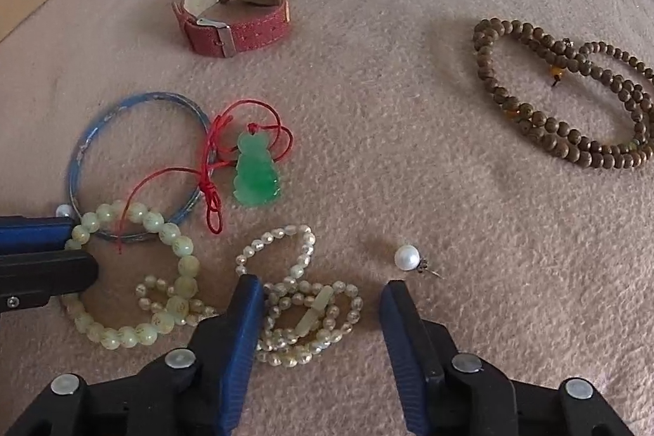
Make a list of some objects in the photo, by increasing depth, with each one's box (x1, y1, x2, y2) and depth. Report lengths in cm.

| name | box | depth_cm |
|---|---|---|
| pearl necklace | [235, 224, 363, 368] | 11.6 |
| pearl necklace | [61, 201, 216, 350] | 12.1 |
| pearl earring | [394, 244, 441, 278] | 12.4 |
| green jade pendant | [234, 131, 281, 207] | 14.0 |
| blue bangle | [67, 91, 211, 242] | 15.0 |

